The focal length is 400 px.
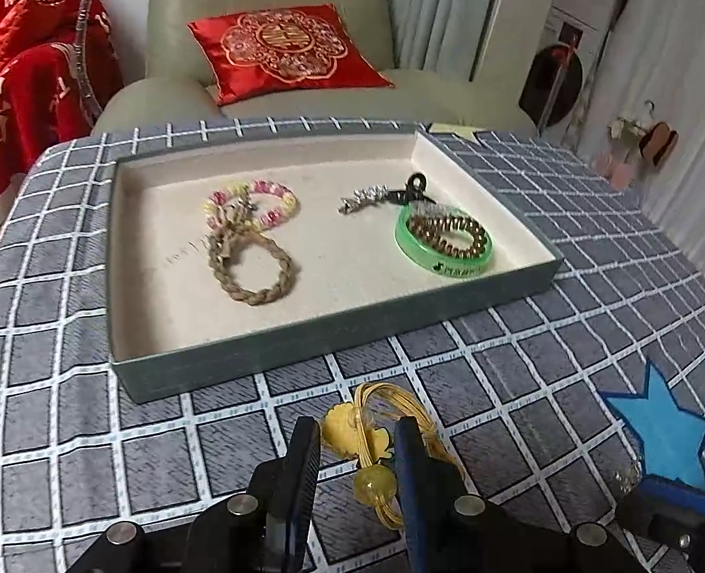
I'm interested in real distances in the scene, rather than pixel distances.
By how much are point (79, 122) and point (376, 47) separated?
0.933 m

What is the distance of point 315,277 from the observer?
0.251 meters

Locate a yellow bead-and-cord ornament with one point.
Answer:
[370, 454]

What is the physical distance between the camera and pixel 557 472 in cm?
17.7

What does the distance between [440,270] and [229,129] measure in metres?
0.295

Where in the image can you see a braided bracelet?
(253, 265)

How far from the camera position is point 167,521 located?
5.34 inches

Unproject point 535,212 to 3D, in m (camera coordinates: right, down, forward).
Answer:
(0.189, -0.080, 0.382)

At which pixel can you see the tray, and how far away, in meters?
(328, 337), 0.200 meters

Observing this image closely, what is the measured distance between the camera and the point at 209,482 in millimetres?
153

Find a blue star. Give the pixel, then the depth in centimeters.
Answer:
(666,434), 20.2 centimeters

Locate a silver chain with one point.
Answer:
(367, 200)

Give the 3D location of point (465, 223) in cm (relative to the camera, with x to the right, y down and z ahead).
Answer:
(8.5, -4.9, 29.3)

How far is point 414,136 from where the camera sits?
391 mm

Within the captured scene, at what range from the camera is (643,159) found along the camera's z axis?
1.730 m

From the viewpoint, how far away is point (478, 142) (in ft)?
1.657

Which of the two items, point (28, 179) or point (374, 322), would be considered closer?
point (374, 322)

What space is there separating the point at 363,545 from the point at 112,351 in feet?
0.452

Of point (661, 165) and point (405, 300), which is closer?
point (405, 300)

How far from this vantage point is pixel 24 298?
20.2 cm

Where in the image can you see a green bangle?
(419, 253)

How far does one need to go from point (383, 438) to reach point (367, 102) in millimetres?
806

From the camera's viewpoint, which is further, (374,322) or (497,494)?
(374,322)
